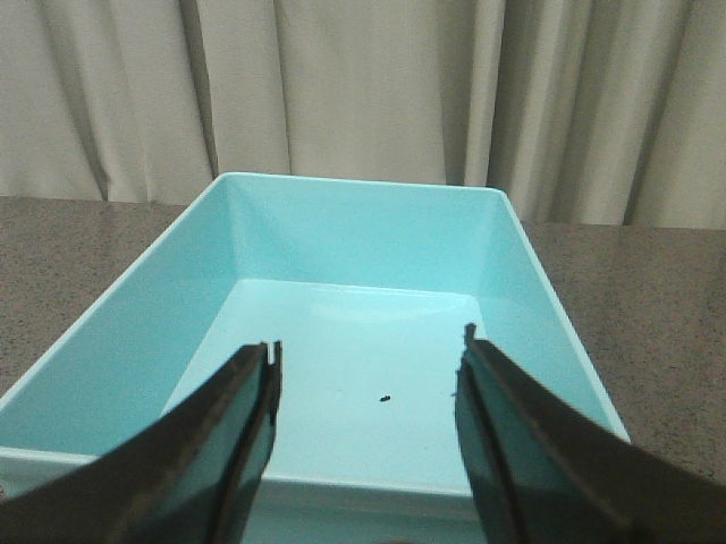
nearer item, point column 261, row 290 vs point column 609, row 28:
Point column 261, row 290.
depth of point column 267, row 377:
11.1cm.
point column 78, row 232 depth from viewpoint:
58.5cm.
